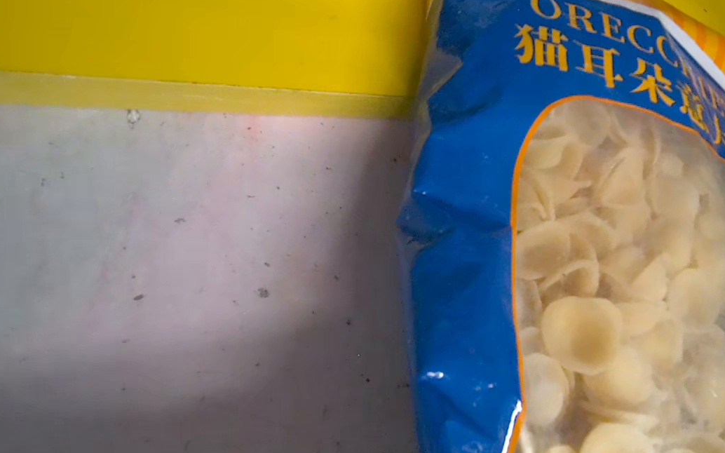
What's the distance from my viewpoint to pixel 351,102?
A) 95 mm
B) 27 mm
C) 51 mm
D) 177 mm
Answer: D
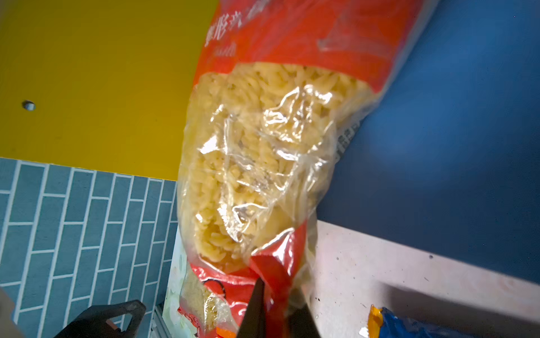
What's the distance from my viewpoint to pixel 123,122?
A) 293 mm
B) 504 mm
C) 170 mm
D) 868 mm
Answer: C
